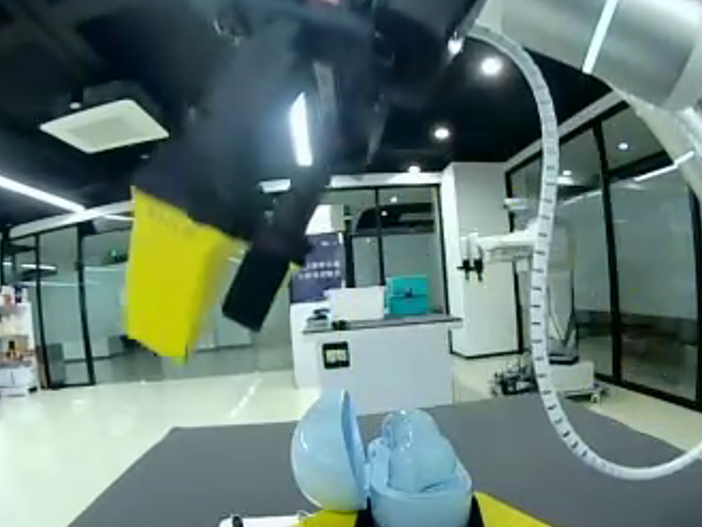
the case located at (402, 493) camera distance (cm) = 9
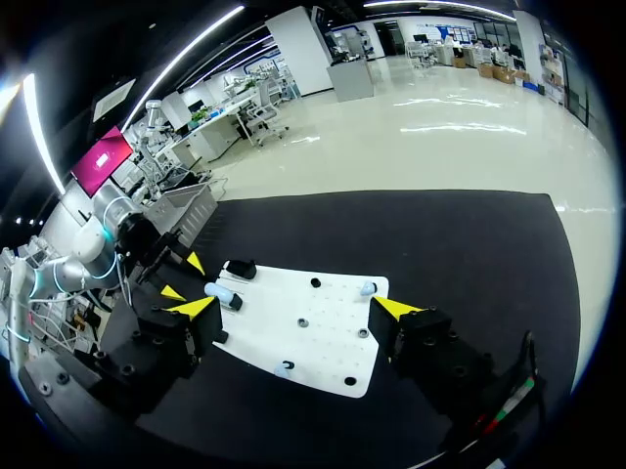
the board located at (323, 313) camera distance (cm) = 25
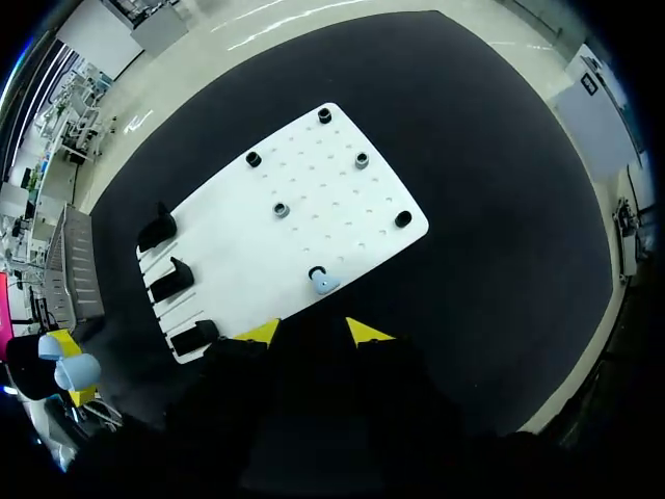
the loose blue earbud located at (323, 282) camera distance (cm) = 16
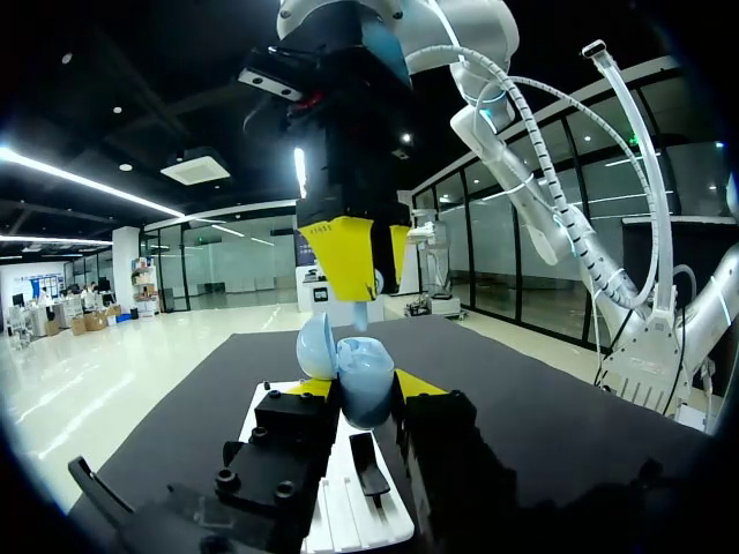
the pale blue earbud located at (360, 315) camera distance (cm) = 12
